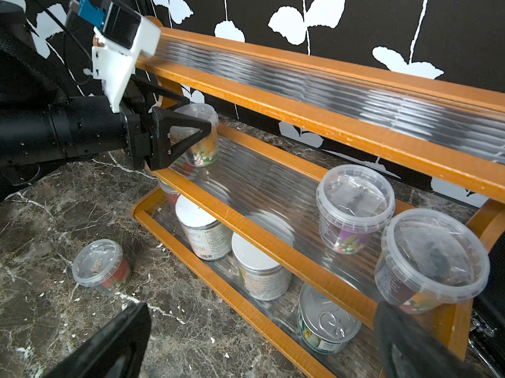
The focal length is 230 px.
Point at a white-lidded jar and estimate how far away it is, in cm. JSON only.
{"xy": [209, 234], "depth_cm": 35.3}
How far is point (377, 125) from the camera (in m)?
0.17
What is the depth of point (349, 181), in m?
0.23
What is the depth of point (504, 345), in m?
0.28
